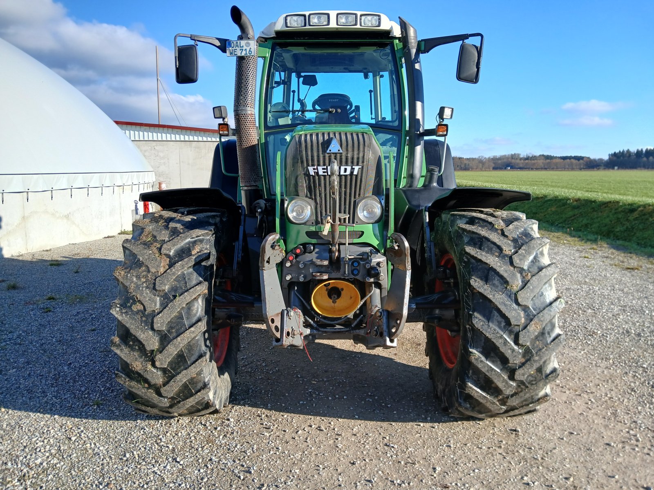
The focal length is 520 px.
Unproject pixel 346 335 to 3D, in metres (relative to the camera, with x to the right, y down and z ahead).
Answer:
(0.12, 0.56, 3.22)

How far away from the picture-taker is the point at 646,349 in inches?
194

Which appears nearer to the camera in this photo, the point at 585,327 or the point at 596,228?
the point at 585,327

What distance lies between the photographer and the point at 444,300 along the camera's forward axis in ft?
11.3

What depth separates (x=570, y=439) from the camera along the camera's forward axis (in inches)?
127

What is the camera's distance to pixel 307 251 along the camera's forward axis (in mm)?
3324

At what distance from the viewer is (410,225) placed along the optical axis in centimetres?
403

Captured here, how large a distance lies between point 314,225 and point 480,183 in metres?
33.1

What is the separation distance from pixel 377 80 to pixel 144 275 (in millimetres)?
2662

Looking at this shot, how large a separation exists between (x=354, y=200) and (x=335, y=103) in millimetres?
1378

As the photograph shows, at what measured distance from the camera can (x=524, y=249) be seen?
10.2 feet

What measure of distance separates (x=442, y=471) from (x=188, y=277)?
1833 mm

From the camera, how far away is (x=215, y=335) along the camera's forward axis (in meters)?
3.68

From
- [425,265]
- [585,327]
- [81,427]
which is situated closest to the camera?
[81,427]

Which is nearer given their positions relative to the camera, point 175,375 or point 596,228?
point 175,375

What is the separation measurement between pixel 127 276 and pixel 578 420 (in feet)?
10.1

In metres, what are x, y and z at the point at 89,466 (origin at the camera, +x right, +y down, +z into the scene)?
(-1.35, 1.26, 2.93)

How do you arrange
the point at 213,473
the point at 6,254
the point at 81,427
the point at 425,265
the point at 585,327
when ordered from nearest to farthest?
the point at 213,473 → the point at 81,427 → the point at 425,265 → the point at 585,327 → the point at 6,254

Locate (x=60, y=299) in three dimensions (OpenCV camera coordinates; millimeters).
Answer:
(-3497, 717, 6797)

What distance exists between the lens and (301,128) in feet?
12.4

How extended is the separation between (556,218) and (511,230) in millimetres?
15290

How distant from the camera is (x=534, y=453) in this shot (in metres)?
3.06
